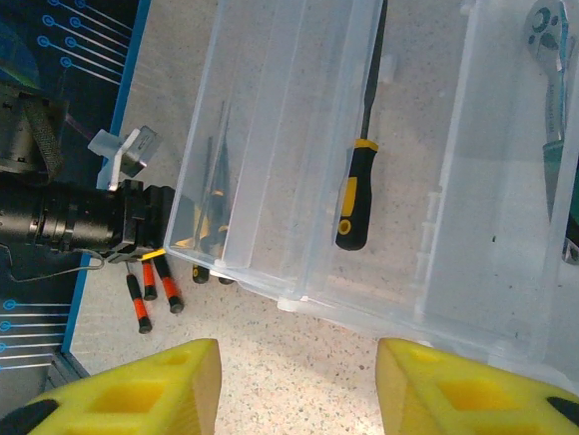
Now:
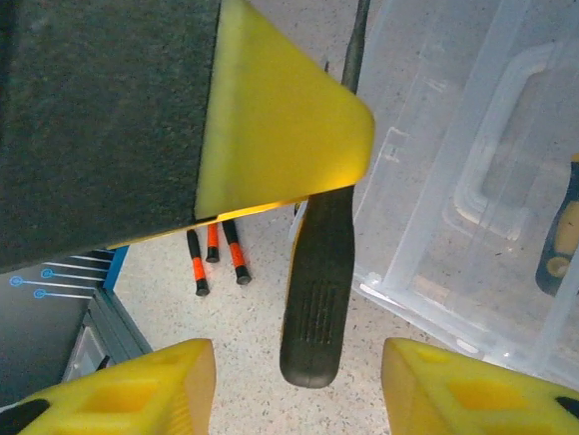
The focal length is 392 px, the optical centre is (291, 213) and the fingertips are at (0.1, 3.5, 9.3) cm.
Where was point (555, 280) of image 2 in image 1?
[344, 237]
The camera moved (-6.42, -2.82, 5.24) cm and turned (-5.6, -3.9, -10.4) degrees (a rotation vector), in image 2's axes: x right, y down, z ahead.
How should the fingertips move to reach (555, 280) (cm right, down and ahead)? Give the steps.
In image 1: (344, 237)
Lens distortion: small
With the camera's turn undone = (344, 237) rotated by (5.6, 3.9, 10.4) degrees = (369, 211)
Parallax in x = 369 - 555 = -186 px
Pixels from centre = 369 - 291 = 78 px
Depth = (focal length * move right - pixels from centre * move ahead) / parallax = (392 * (-6.42) - 78 * 5.24) / (-186) = (-2516.64 - 408.72) / (-186) = -2925.36 / (-186) = 15.7 cm
Right of the camera: about 10.7 cm
Down from the camera: about 2.8 cm
From the fingertips = (right, down, depth) - fingertips = (10.7, 2.8, 15.7) - (0.1, 3.5, 9.3) = (10.6, -0.7, 6.4) cm
Between the fingers? no
